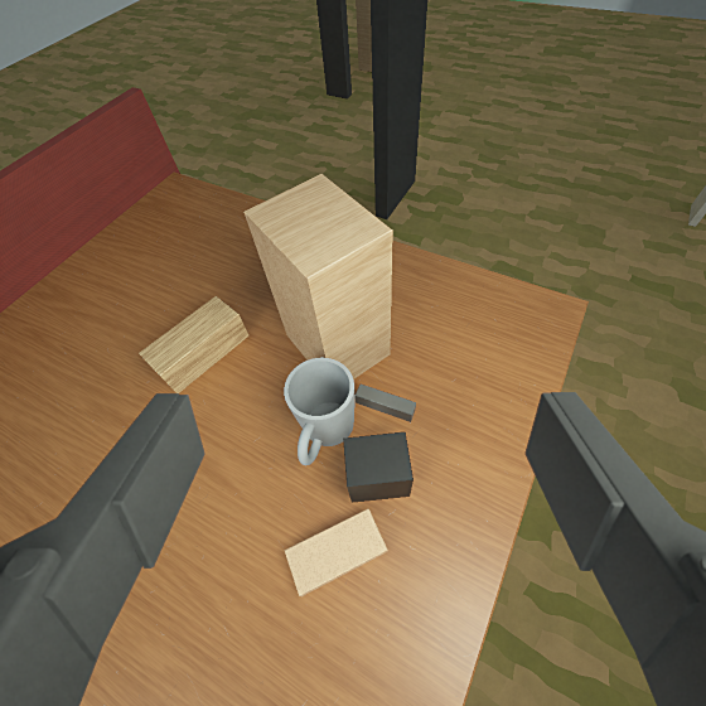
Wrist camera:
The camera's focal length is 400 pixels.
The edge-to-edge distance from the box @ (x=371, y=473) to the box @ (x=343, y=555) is 0.4 in.
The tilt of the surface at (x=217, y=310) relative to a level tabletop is 0°.
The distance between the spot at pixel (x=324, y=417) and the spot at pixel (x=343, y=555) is 5.2 in.
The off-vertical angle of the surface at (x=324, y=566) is 90°.
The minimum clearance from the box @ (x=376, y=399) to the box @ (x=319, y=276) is 0.8 in.
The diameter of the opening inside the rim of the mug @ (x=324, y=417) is 2.4 in.
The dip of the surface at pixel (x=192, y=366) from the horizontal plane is 90°.
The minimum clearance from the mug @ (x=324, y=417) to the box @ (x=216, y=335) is 5.5 in.
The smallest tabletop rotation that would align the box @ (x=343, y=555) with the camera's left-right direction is 24°.
